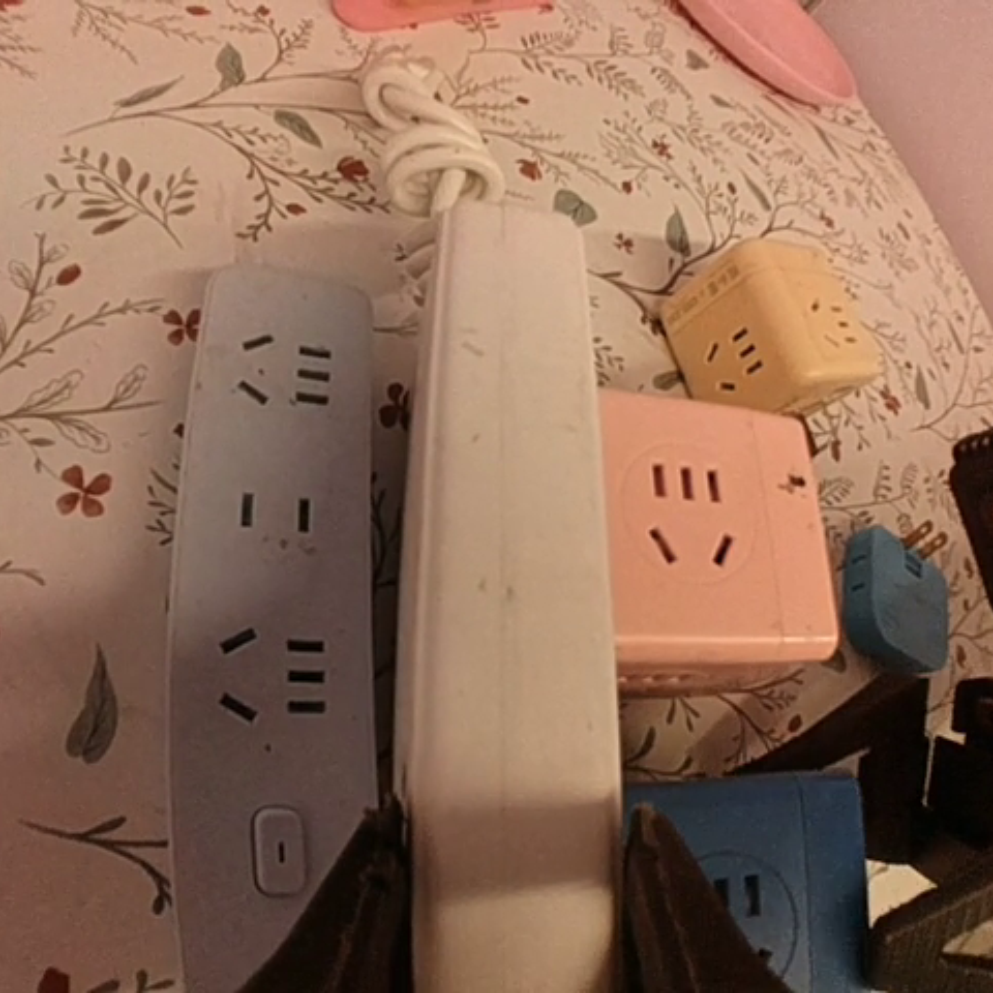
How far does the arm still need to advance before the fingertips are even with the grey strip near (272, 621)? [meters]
Around 0.050 m forward.
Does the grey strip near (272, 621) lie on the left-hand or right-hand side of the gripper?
Going by the photo, left.
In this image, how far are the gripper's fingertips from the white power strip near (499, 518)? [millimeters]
My estimate: 49 mm.
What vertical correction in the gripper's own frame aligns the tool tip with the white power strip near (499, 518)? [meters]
It's 0.037 m up.
